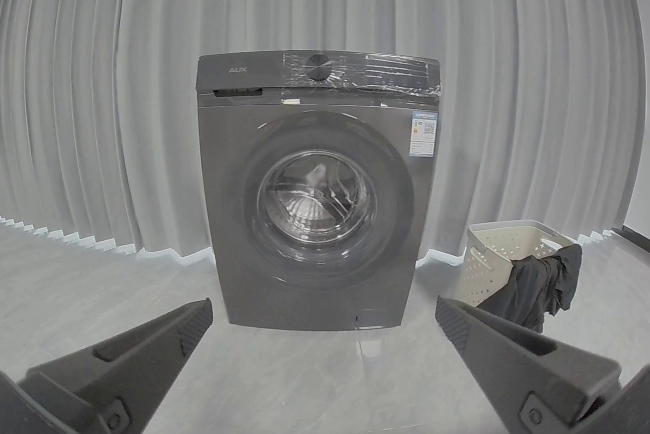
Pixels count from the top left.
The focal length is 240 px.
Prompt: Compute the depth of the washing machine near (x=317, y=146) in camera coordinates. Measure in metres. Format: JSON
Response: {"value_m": 0.550}

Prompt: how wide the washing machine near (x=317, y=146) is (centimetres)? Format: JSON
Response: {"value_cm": 59.5}

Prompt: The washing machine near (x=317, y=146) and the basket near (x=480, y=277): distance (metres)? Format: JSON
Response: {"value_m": 0.654}

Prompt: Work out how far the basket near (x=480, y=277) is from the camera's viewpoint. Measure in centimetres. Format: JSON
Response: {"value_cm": 64.5}

